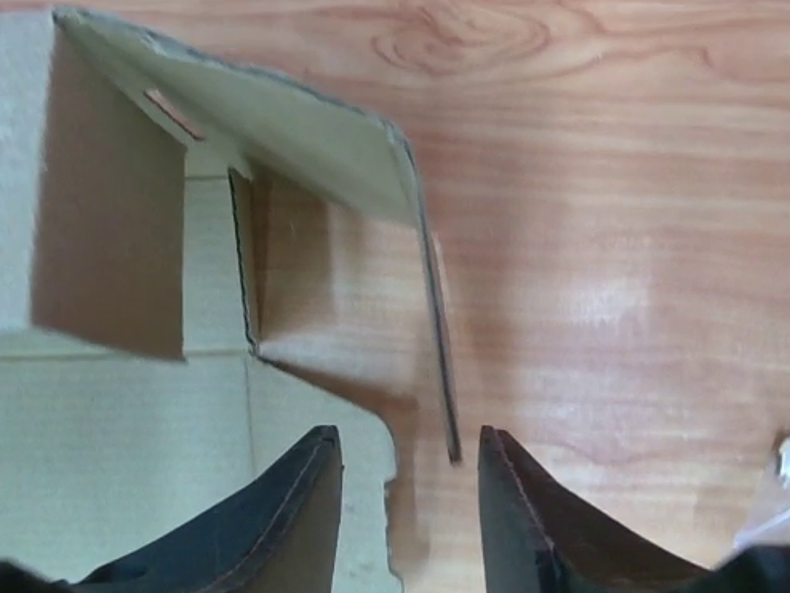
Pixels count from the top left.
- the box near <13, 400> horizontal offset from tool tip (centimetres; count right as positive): -11
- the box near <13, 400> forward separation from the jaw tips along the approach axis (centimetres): 4
